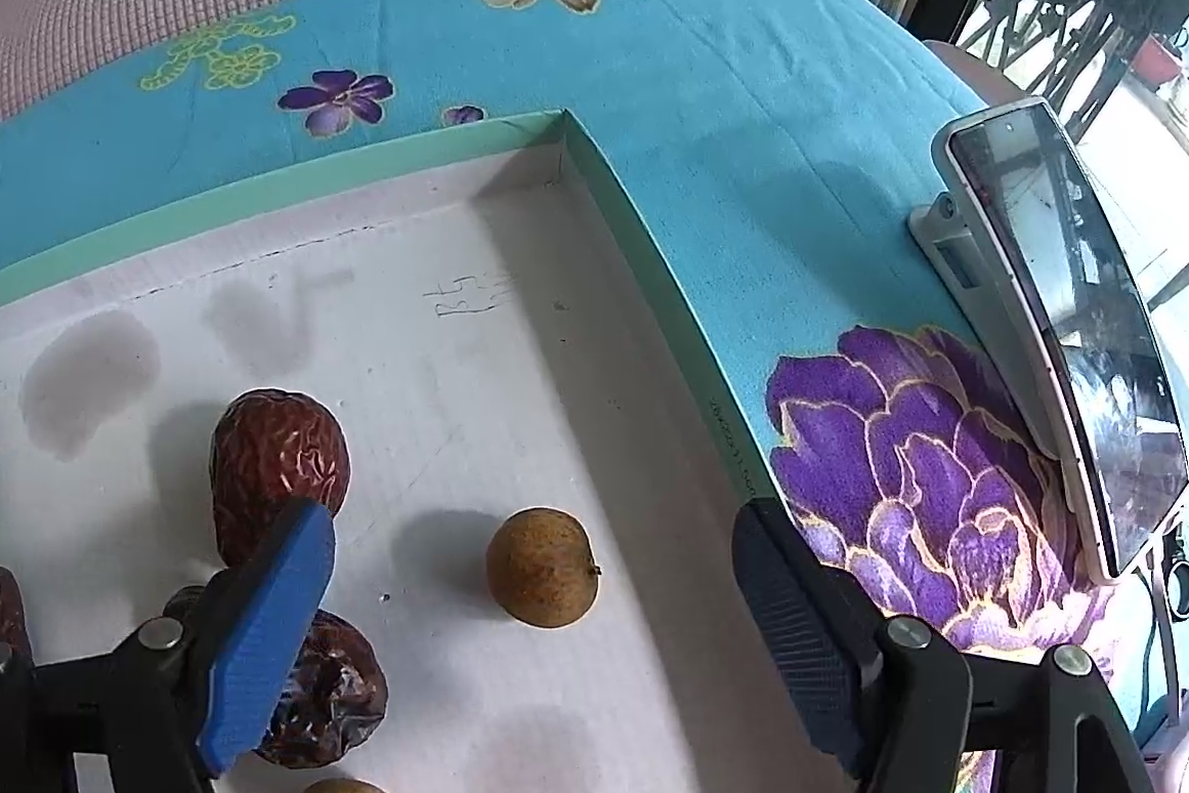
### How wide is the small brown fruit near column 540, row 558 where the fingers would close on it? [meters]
It measures about 0.024m.

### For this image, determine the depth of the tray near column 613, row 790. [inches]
The tray near column 613, row 790 sits about 4.6in away.

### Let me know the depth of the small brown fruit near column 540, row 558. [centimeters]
The camera is 12.3cm from the small brown fruit near column 540, row 558.

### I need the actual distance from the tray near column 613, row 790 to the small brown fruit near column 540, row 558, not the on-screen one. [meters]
Roughly 0.062m in a straight line.

